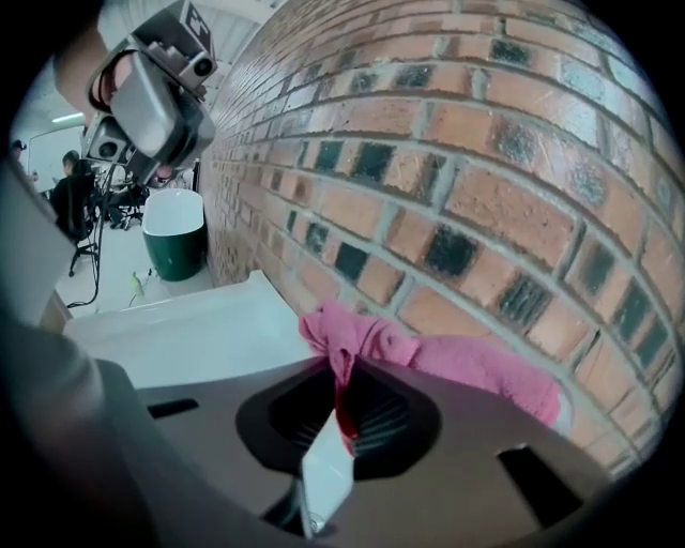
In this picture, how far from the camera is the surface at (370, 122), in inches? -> ~5.9 inches
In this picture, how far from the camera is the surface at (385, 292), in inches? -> ~7.1 inches
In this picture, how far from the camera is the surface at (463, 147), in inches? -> ~3.9 inches
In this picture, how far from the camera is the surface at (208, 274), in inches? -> ~53.7 inches
